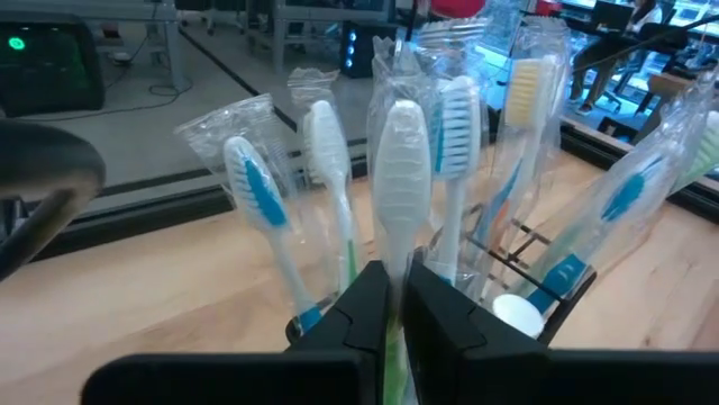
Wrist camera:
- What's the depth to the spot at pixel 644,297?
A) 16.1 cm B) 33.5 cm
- B
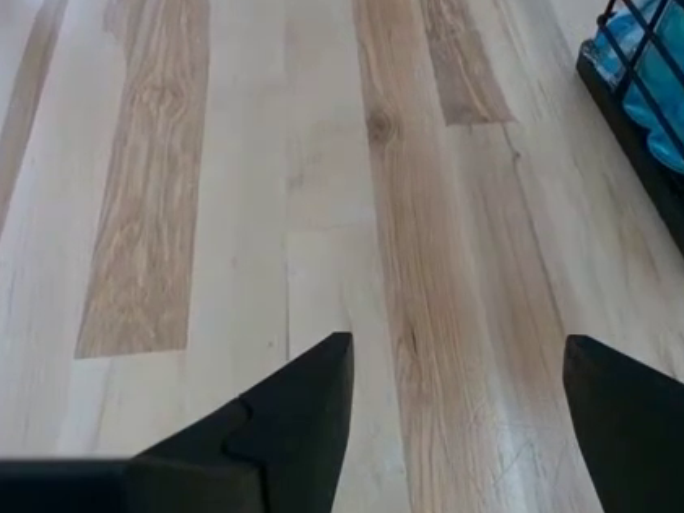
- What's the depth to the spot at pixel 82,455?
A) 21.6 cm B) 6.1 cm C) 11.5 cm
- A
